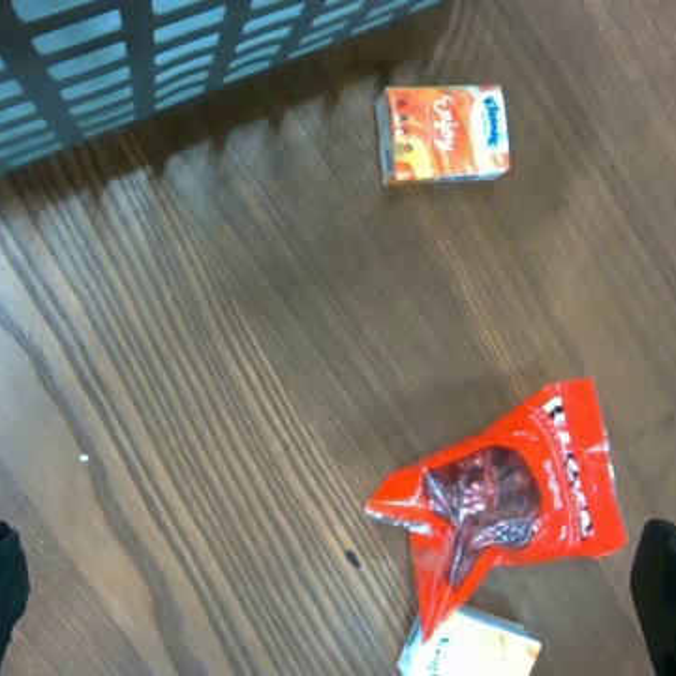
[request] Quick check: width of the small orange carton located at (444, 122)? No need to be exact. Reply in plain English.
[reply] Edge to edge, the small orange carton located at (444, 122) spans 5 cm.
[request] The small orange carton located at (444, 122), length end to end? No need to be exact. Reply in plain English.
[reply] Measured along its longest side, the small orange carton located at (444, 122) is about 8 cm.
